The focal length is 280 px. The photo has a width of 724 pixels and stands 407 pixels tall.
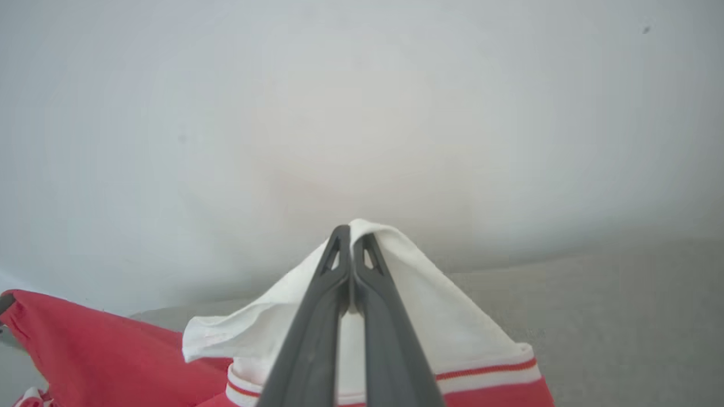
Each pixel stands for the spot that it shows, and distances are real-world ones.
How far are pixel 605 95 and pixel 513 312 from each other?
0.26 meters

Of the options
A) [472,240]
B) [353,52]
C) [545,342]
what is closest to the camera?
[545,342]

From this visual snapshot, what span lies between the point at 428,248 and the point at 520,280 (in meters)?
0.16

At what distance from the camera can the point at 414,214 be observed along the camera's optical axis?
43.8 cm

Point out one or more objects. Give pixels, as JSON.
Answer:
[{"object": "garment", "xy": [431, 307]}]

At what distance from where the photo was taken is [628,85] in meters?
0.30

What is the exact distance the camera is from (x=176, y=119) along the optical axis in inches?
15.57

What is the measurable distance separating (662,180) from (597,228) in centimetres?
9.7

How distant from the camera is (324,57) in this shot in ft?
1.08

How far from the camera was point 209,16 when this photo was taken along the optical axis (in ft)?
1.04

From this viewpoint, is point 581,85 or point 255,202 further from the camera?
point 255,202

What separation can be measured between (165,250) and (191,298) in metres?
0.17

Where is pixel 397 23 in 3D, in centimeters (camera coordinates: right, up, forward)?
(3.6, 18.4, 30.1)

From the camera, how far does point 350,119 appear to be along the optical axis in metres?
0.37

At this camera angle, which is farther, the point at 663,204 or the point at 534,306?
the point at 663,204

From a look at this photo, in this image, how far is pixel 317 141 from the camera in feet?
1.27

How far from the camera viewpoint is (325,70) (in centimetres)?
33.6

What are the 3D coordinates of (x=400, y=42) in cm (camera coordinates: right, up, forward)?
(4.1, 17.0, 31.0)
